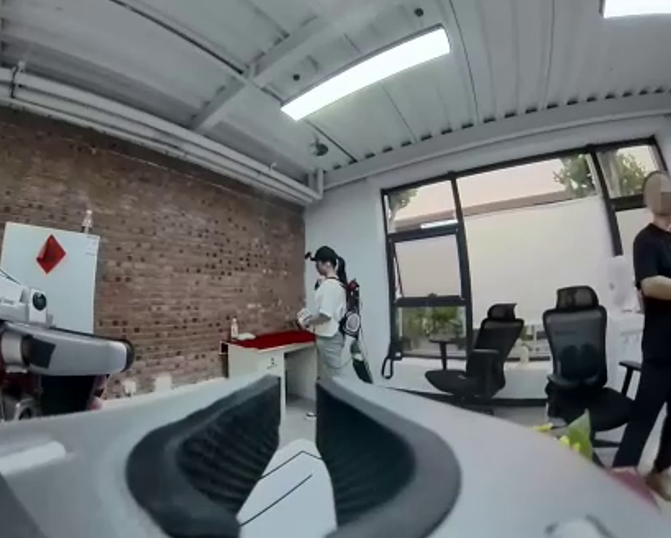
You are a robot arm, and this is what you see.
> Which sits closer to the camera, the point at (488, 166) or the point at (161, 123), in this frame?
the point at (161, 123)
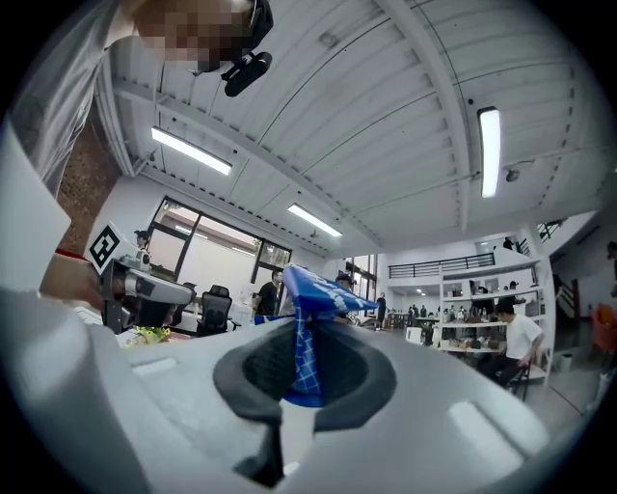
> Which sits closer to the camera, the point at (254, 150) or the point at (358, 253), in this frame?
the point at (254, 150)
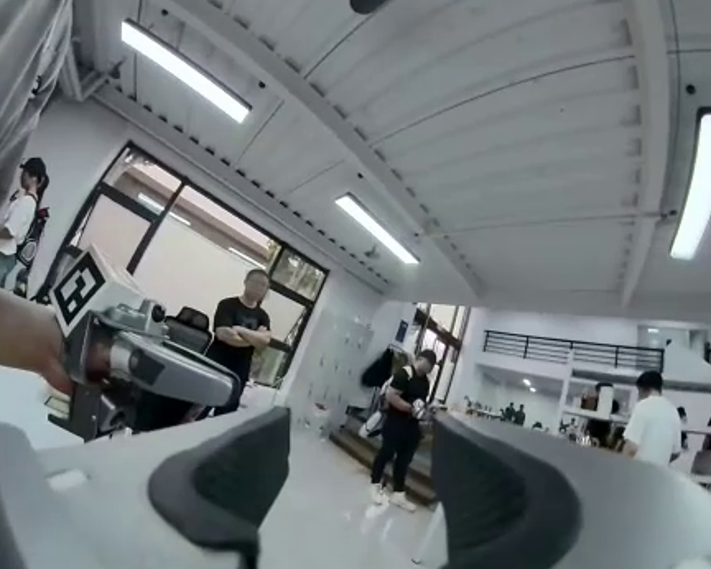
> Which sits closer to the camera, the point at (440, 392) or the point at (377, 107), in this frame?
the point at (377, 107)
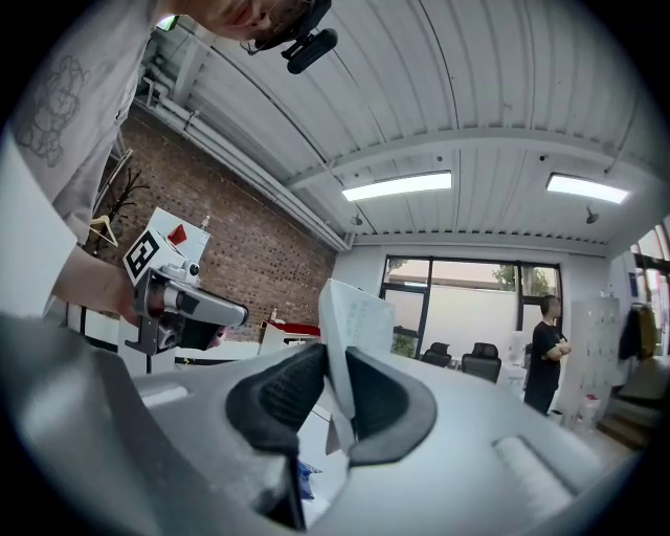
> Which sits closer to the camera, the point at (416, 318) or the point at (277, 345), in this frame?
the point at (277, 345)
